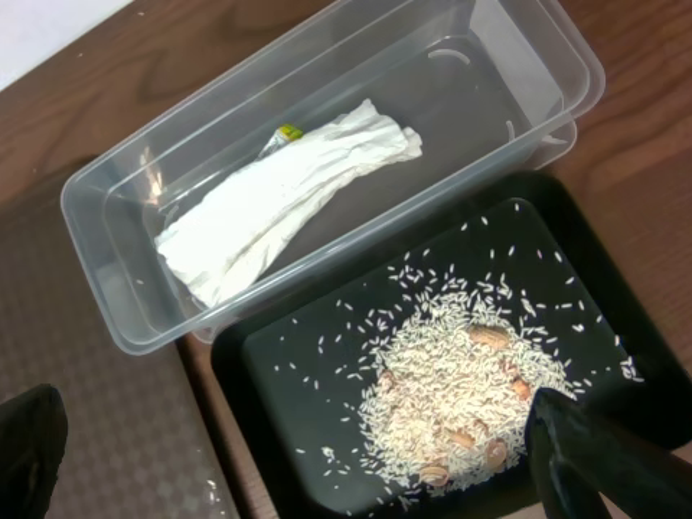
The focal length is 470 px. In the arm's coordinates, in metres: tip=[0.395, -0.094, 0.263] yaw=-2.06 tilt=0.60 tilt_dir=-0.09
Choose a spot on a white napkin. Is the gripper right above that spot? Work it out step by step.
White napkin: at (222, 244)
Where the gripper would land: (383, 347)
Gap right in the picture ≈ -0.114 m
Gap up in the picture ≈ 0.075 m
Picture right, in the arm's axes = (cos(yaw), sin(yaw)) = (cos(-2.06), sin(-2.06)) = (-0.470, -0.883)
Picture up, in the arm's axes = (-sin(yaw), cos(yaw)) = (0.883, -0.470)
Move = gap right × picture right + gap up × picture up = -0.114 × (-0.470, -0.883) + 0.075 × (0.883, -0.470) = (0.120, 0.065) m
Goal = tip + move = (0.395, -0.094) + (0.120, 0.065) = (0.515, -0.029) m
Distance to move = √(0.120² + 0.065²) = 0.136 m
Lined up (within 0.02 m)? 0.136 ≥ 0.02, so no
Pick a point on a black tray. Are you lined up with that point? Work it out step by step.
Black tray: at (289, 413)
Where the gripper would land: (383, 347)
Gap right in the picture ≈ -0.073 m
Gap up in the picture ≈ -0.052 m
Picture right, in the arm's axes = (cos(yaw), sin(yaw)) = (cos(-2.06), sin(-2.06)) = (-0.470, -0.883)
Picture up, in the arm's axes = (-sin(yaw), cos(yaw)) = (0.883, -0.470)
Move = gap right × picture right + gap up × picture up = -0.073 × (-0.470, -0.883) + (-0.052) × (0.883, -0.470) = (-0.012, 0.089) m
Goal = tip + move = (0.395, -0.094) + (-0.012, 0.089) = (0.383, -0.005) m
Distance to move = √((-0.012)² + 0.089²) = 0.090 m
Lined up (within 0.02 m)? 0.090 ≥ 0.02, so no
